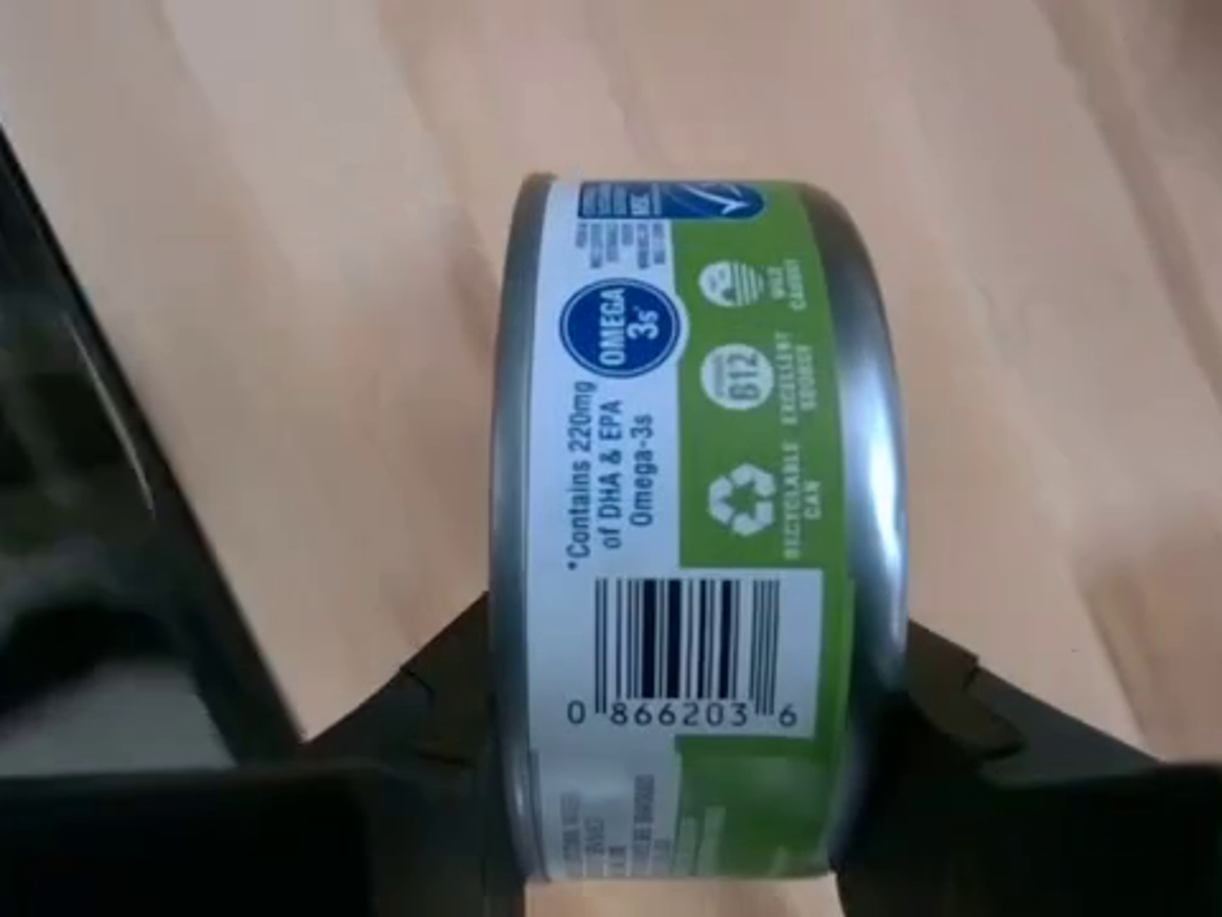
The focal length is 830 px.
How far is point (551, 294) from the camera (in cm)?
7.6
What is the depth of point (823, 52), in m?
0.168
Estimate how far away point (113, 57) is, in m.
0.189
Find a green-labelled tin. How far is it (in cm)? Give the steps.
Pixel: (691, 520)
Opposite edges: (490, 529), (905, 529)
Apparent size = 905 - 490 = 415 px
Actual size ≈ 3.6 cm
Distance = focal length · actual size / apparent size = 830 · 3.6 / 415 = 7.2 cm
